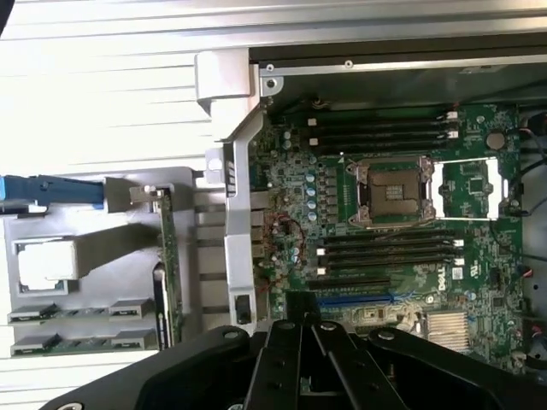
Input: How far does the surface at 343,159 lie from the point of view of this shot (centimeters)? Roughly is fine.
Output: 37 cm.
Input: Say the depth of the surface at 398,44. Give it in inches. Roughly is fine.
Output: 8 in.
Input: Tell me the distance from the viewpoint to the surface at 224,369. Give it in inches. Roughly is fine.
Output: 4 in.
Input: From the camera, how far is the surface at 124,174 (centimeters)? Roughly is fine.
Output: 38 cm.
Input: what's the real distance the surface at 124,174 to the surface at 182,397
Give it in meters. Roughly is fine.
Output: 0.34 m.
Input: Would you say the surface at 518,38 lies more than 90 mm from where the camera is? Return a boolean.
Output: True
